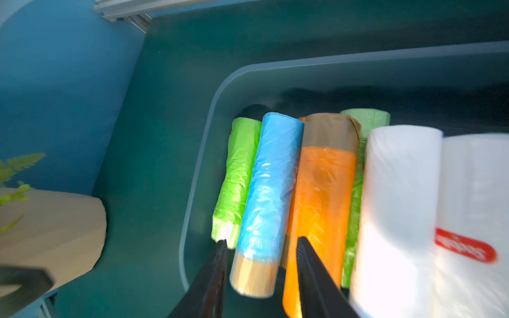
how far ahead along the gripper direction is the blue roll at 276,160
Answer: The axial distance from the jaws to the blue roll at 276,160 is 0.072 m.
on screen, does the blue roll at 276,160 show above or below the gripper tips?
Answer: The blue roll at 276,160 appears above the gripper tips in the camera image.
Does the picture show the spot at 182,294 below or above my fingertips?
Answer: In the picture, the spot at 182,294 is below the fingertips.
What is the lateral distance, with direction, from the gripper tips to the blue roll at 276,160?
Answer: Taken left-right from the claw, the blue roll at 276,160 is located 0.014 m to the right.
